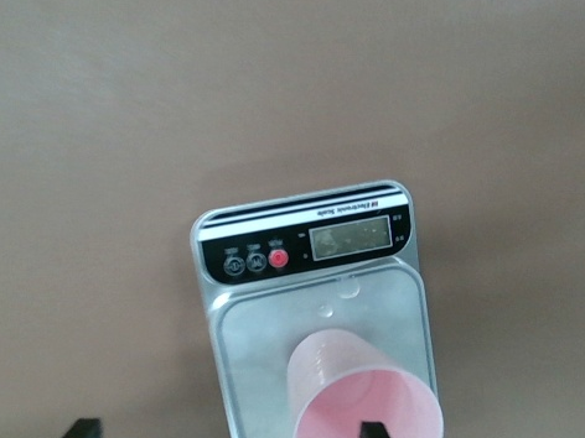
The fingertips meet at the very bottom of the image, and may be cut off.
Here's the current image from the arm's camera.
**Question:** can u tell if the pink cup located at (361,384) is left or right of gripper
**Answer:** Right for the pink cup located at (361,384).

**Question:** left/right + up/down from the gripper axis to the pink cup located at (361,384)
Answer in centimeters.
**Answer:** It's 7.7 centimeters right and 3.9 centimeters down.

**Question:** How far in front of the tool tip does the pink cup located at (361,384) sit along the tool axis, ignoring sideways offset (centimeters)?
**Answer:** About 15.5 centimeters.

